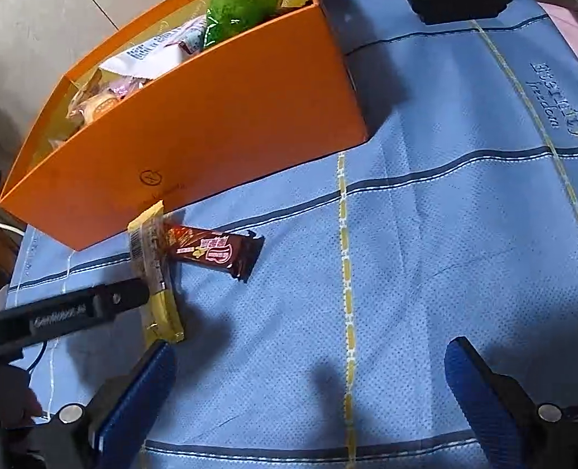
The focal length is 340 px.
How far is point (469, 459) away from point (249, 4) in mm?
296

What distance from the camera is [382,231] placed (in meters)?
0.21

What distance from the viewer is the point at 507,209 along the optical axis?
178 mm

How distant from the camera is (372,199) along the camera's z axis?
22.1cm

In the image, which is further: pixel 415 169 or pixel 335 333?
pixel 415 169

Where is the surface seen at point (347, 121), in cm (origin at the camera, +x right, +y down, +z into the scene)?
(3.9, -7.7, 22.5)

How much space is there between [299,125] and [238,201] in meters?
0.08

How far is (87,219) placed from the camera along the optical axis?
0.29 meters

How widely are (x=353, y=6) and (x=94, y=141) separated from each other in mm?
317

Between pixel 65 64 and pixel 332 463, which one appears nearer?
pixel 332 463

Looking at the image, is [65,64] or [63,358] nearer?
[63,358]

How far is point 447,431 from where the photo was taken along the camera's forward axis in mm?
140

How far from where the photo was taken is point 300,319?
0.668 ft

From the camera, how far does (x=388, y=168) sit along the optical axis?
22.6 centimetres

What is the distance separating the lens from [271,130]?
22.6 centimetres

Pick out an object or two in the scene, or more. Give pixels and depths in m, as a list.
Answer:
- green packet [244,5]: 0.188 m

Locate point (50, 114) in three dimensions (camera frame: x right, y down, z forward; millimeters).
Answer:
(-292, -147, 327)

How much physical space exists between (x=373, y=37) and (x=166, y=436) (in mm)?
392
